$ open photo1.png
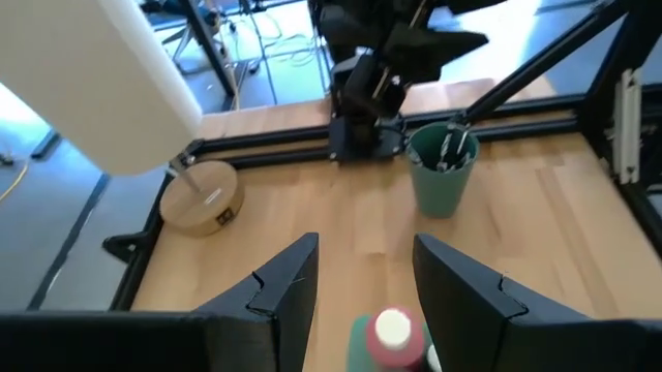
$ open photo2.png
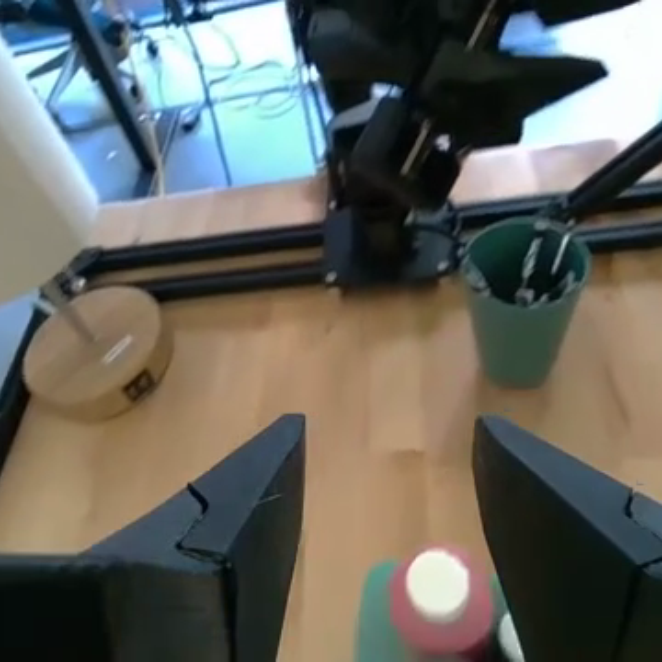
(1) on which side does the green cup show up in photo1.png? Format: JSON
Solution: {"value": "right"}
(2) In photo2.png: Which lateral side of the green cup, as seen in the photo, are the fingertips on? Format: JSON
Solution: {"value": "left"}
